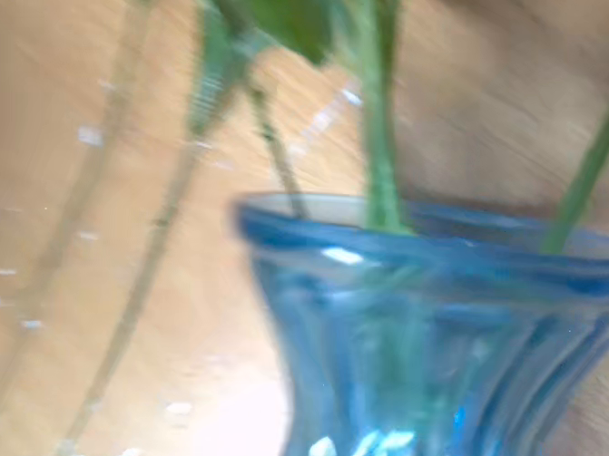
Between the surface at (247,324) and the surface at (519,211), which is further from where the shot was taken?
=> surface at (247,324)
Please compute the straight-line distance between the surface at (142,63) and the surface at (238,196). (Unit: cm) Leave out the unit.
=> 6.4
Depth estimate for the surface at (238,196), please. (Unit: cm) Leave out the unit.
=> 22.4
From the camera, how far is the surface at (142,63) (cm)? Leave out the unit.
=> 23.6
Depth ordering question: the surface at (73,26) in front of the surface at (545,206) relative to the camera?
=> No
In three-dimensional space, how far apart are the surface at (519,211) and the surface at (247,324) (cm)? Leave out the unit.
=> 10.3
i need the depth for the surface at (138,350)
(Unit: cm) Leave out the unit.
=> 24.7
